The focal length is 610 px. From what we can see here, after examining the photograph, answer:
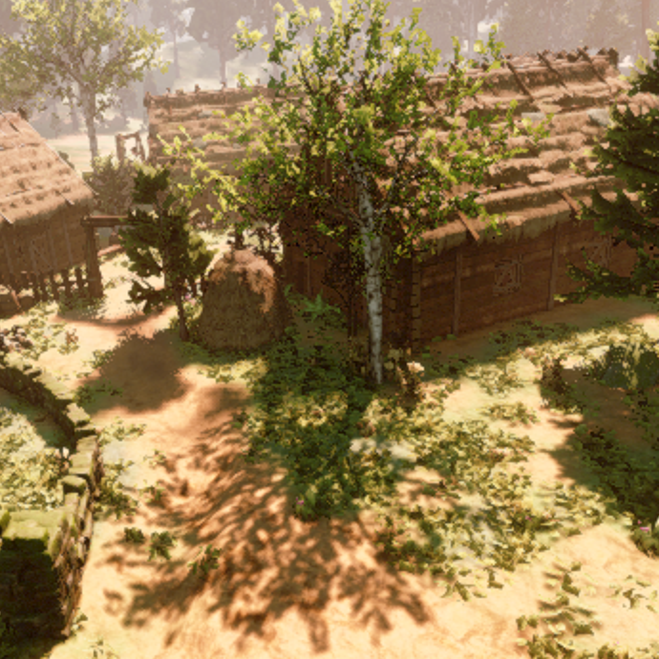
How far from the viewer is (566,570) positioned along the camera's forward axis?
38.3ft

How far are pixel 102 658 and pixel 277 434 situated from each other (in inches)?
278

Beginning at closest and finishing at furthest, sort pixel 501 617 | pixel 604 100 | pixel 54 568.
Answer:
pixel 54 568 < pixel 501 617 < pixel 604 100

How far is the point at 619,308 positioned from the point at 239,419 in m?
13.9

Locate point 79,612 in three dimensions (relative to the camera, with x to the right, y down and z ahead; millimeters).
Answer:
(-4479, 5043, 10394)

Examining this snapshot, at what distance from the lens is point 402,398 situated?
17.5 meters

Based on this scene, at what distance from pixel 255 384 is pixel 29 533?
9858mm

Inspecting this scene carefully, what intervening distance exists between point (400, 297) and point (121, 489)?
10041mm

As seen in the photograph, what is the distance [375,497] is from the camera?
1370 cm

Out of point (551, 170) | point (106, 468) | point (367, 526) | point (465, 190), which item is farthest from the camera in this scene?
point (551, 170)

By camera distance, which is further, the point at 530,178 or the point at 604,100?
the point at 604,100

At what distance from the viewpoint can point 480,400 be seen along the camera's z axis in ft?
56.7

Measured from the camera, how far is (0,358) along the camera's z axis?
59.6 feet

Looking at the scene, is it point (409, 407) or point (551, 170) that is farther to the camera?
point (551, 170)

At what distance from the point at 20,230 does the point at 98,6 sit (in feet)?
65.8

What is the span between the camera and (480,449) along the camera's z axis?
15187mm

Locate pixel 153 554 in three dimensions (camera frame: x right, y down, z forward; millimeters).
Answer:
(-3680, 4664, 12323)

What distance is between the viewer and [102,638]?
1029cm

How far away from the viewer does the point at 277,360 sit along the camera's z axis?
2006 centimetres

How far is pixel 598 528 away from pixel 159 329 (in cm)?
1516

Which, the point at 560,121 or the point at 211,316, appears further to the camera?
the point at 560,121

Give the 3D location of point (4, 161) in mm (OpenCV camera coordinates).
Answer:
(-16005, -8326, 27619)

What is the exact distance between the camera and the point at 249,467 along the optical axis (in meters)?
14.8
